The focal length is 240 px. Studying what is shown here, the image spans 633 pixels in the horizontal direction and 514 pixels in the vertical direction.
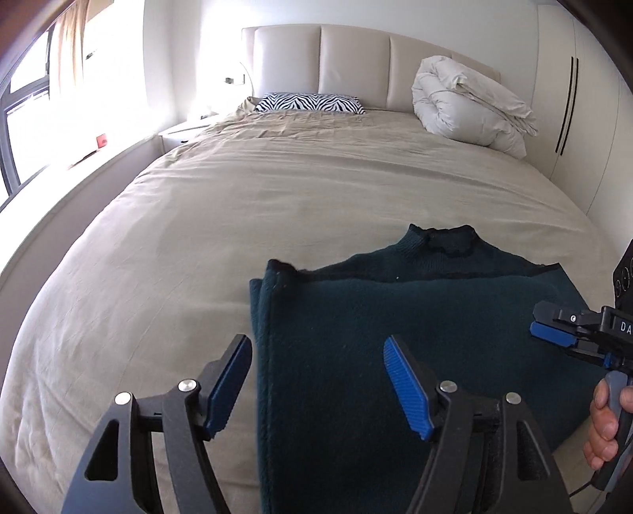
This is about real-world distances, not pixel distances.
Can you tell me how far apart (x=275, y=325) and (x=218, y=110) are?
2100 millimetres

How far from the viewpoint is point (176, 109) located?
1.521m

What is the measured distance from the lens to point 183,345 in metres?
0.184

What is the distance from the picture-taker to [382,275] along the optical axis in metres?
0.246

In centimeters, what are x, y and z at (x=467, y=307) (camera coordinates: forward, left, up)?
(20.9, -15.1, -3.4)

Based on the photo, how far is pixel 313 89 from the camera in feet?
4.338

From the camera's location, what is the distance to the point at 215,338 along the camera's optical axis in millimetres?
194

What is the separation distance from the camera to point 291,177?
1.454ft

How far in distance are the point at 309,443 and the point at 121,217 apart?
19.04 inches

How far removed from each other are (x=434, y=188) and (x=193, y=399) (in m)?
0.529

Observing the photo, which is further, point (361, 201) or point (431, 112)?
point (431, 112)

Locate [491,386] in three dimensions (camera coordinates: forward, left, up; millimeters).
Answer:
(154, -152, -99)

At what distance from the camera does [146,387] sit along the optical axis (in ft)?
0.489

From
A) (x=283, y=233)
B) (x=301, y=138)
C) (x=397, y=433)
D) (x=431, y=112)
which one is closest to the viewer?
(x=397, y=433)

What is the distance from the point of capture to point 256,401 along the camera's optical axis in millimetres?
156

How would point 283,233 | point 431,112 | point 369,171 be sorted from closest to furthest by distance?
point 283,233 → point 369,171 → point 431,112

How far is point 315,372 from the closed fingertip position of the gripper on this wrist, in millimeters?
54

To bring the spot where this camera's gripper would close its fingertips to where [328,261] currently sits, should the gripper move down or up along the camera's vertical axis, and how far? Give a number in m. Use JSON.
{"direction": "up", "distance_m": 0.049}

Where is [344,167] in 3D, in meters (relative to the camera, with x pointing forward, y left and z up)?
(0.491, -0.059, 0.228)

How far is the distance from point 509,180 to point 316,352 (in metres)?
0.839

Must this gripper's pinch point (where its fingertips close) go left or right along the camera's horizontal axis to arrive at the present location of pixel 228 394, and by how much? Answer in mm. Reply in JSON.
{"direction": "left", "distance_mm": 34}

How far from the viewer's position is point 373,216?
0.354 m

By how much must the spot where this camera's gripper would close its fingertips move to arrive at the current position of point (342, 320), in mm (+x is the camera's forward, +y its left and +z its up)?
(69, -21, -5)

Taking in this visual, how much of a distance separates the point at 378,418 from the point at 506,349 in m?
0.148

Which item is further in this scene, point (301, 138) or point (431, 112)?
point (431, 112)

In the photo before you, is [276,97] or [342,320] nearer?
[342,320]

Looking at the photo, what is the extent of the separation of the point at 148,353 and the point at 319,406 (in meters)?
0.155
